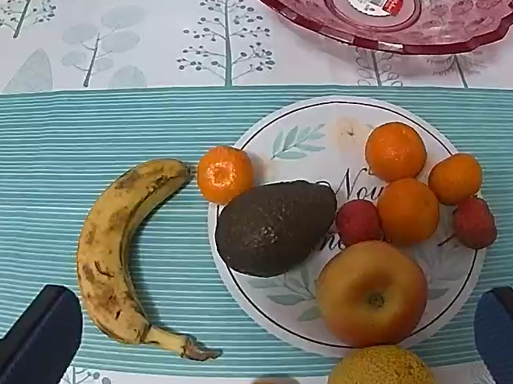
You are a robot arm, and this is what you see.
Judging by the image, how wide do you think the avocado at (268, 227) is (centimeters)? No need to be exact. 7 centimeters
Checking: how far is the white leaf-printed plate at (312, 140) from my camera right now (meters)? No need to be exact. 0.37 meters
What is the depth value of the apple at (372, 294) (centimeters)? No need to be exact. 26 centimeters
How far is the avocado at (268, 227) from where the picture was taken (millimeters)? 282 millimeters
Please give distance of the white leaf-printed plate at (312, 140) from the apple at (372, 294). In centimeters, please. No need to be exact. 15 centimeters
